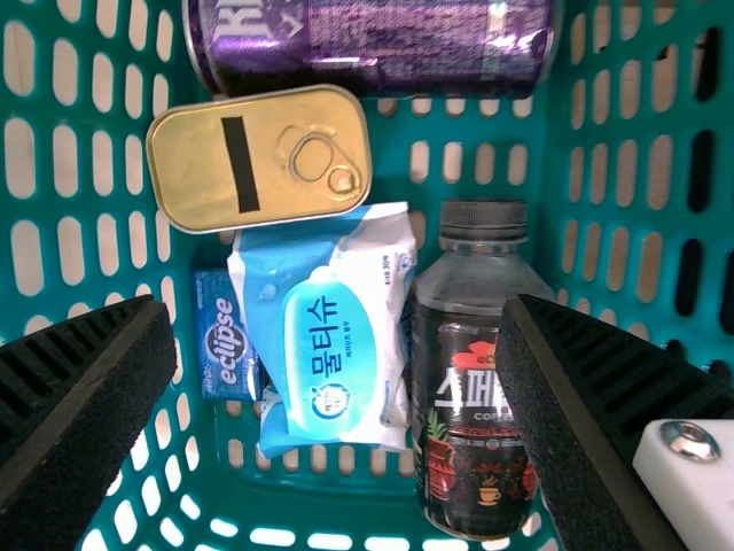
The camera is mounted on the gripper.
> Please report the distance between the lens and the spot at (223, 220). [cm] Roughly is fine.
Looks like 21 centimetres.
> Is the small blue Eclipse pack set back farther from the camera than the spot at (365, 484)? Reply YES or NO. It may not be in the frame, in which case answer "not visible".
NO.
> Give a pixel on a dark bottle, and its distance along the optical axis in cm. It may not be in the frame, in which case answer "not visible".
(473, 402), 20 centimetres
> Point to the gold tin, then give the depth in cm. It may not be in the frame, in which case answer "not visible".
(258, 160), 20 centimetres
